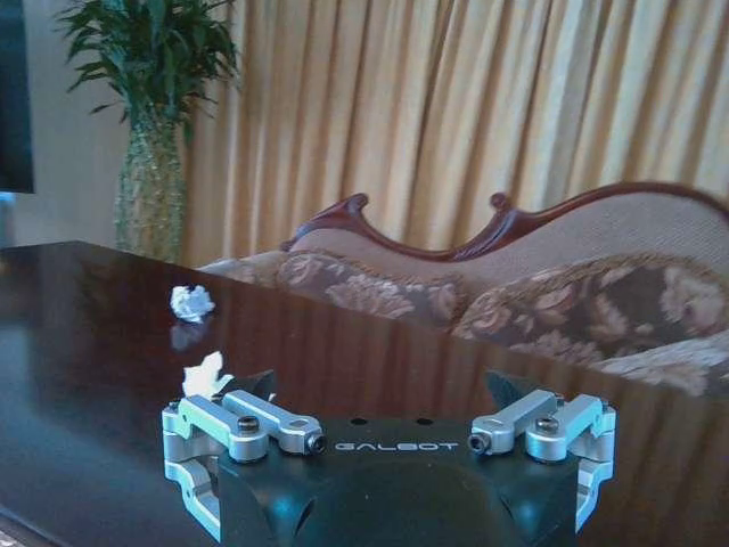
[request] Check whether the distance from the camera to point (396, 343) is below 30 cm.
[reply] No
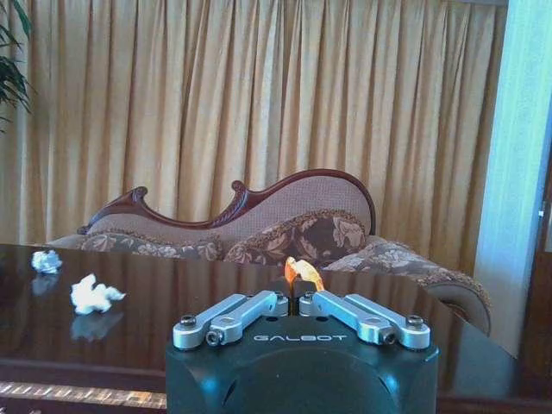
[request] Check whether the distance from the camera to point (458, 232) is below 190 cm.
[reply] No
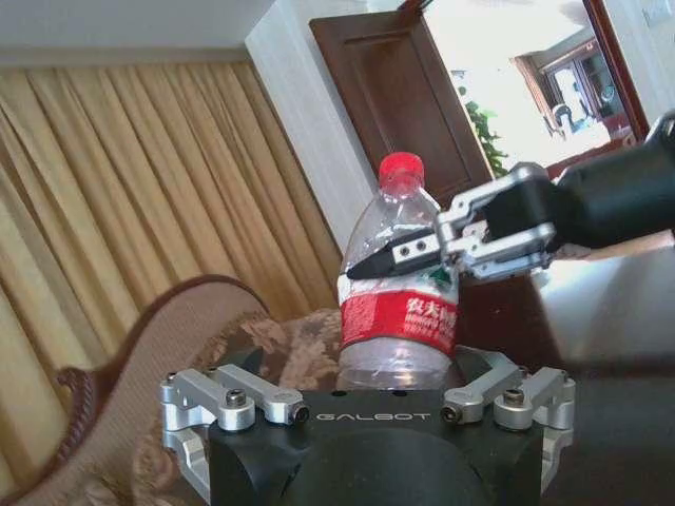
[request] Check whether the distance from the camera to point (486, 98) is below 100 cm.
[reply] No
